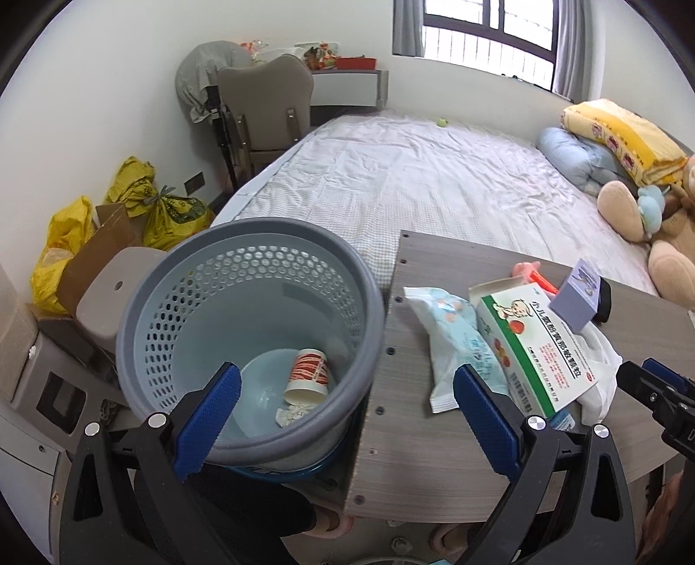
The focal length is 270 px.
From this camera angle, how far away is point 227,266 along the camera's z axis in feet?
1.074

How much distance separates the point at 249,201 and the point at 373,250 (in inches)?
13.94

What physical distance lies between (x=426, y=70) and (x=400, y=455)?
1.817m

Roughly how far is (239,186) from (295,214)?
3.898 feet

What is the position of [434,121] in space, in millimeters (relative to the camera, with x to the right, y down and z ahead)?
(479, -932, 1201)

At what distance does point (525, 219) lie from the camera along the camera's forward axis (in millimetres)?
546

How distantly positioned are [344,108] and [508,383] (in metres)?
1.514

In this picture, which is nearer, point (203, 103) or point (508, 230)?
point (508, 230)

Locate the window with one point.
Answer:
(486, 30)

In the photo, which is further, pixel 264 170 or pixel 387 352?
pixel 264 170

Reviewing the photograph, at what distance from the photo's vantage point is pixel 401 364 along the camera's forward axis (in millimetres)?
214

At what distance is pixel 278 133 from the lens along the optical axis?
1.067m

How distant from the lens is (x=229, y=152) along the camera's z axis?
4.053ft

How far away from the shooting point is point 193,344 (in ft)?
1.033

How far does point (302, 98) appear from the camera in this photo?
0.913 metres

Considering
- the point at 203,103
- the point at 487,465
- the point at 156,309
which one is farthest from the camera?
the point at 203,103

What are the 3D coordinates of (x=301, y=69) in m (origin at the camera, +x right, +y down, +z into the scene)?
(-0.182, -0.876, 0.773)

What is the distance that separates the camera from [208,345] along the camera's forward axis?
13.55 inches
